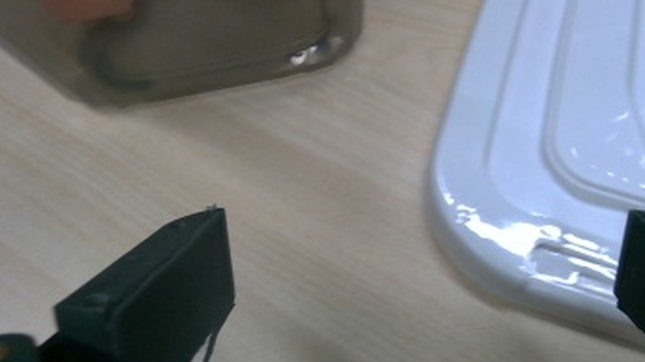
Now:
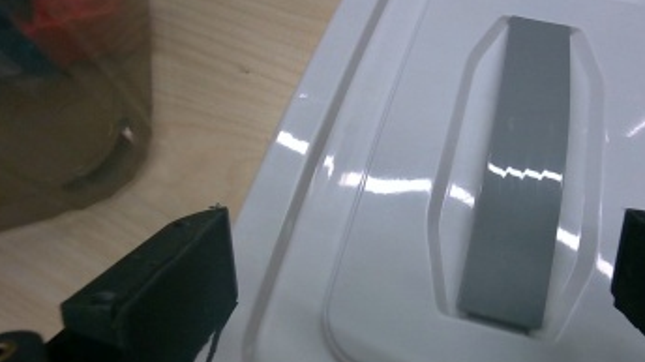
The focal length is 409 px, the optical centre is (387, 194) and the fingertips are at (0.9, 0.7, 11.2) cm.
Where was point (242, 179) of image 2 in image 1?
[440, 61]
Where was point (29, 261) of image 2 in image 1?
[264, 110]
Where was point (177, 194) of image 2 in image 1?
[384, 69]
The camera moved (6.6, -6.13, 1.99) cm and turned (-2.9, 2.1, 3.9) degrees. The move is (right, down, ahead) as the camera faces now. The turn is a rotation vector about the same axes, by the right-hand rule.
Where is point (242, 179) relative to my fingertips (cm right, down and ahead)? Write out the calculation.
Same point in image 1: (440, 61)
Lens distortion: small
With the camera's turn undone = (440, 61) rotated by (2.9, -2.1, -3.9) degrees = (416, 35)
Parallax in x = 416 - 242 = 174 px
Pixels from centre = 416 - 387 = 29 px
Depth = (focal length * move right - pixels from centre * move ahead) / parallax = (409 * 6.6 - 29 * 1.99) / 174 = (2699.4 - 57.71) / 174 = 2641.69 / 174 = 15.2 cm
Right of the camera = (x - centre x) * depth / focal length = (242 - 387) * 15.2 / 409 = -5.4 cm
Down from the camera = (y - centre y) * depth / focal length = (179 - 194) * 15.2 / 409 = -0.6 cm
Offset = (right, down, depth) - fingertips = (-5.4, -0.6, 15.2) - (0.9, 0.7, 11.2) = (-6.3, -1.3, 4.0) cm
Between the fingers? no
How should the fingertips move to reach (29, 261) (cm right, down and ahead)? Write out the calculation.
Same point in image 1: (264, 110)
Lens distortion: small
With the camera's turn undone = (264, 110) rotated by (2.9, -2.1, -3.9) degrees = (240, 96)
Parallax in x = 240 - 29 = 211 px
Pixels from centre = 240 - 387 = -147 px
Depth = (focal length * move right - pixels from centre * move ahead) / parallax = (409 * 6.6 - (-147) * 1.99) / 211 = (2699.4 - (-292.53)) / 211 = 2991.93 / 211 = 14.2 cm
Right of the camera: about -12.6 cm
Down from the camera: about 2.4 cm
Offset = (right, down, depth) - fingertips = (-12.6, 2.4, 14.2) - (0.9, 0.7, 11.2) = (-13.5, 1.7, 3.0) cm
Between the fingers? no
